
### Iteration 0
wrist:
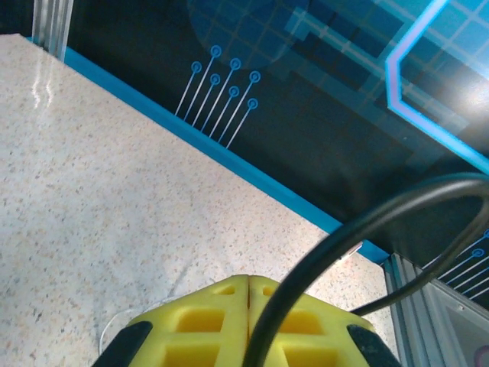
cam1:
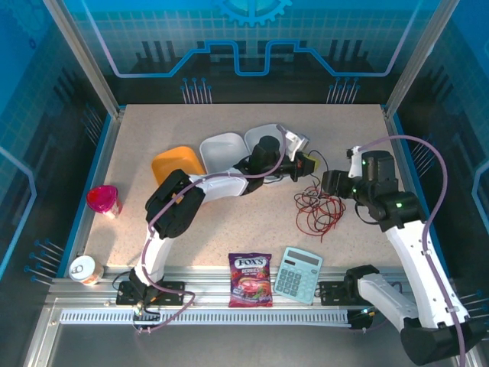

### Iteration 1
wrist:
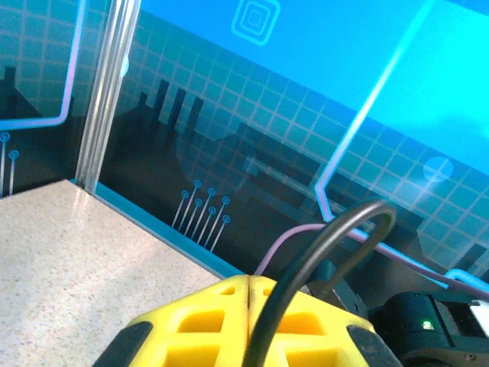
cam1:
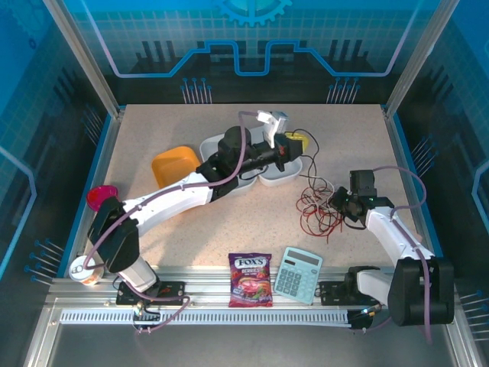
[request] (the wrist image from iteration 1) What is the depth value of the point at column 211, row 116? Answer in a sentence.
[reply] I'd estimate 600 millimeters.
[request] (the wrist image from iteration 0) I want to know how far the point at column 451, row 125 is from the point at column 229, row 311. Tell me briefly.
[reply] ~484 millimeters
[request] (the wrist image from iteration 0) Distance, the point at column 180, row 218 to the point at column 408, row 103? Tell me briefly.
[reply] Somewhere around 361 millimeters.
